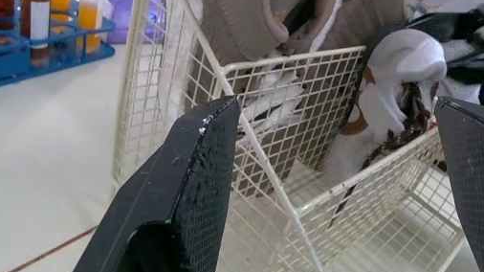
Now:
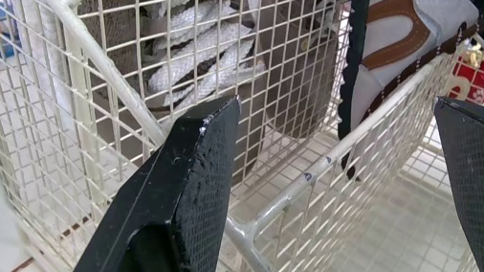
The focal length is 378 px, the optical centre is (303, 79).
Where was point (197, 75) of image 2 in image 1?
[265, 113]
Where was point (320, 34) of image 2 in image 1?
[348, 96]
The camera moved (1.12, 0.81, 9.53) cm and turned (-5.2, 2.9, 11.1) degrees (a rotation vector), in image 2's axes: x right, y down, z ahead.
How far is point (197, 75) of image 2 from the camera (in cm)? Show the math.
In image 1: (265, 113)
Lens distortion: small
Without the rotation = (265, 113) rotated by (5.2, -2.9, -11.1) degrees = (250, 87)
Shift in x = 250 - 197 = 53 px
Pixels from centre = 250 - 303 = -53 px
Depth = (focal length * move right - pixels from centre * move ahead) / shift = (378 * 1.12 - (-53) * 9.53) / 53 = (423.36 - (-505.09)) / 53 = 928.45 / 53 = 17.5 cm
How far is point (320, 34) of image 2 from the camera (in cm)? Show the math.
In image 1: (348, 96)
Lens distortion: small
Without the rotation = (348, 96) rotated by (5.2, -2.9, -11.1) degrees = (328, 55)
Shift in y = 55 - 34 = 21 px
Pixels from centre = 55 - 79 = -24 px
Depth = (focal length * move down - pixels from centre * move ahead) / shift = (378 * 0.81 - (-24) * 9.53) / 21 = (306.18 - (-228.72)) / 21 = 534.9 / 21 = 25.5 cm
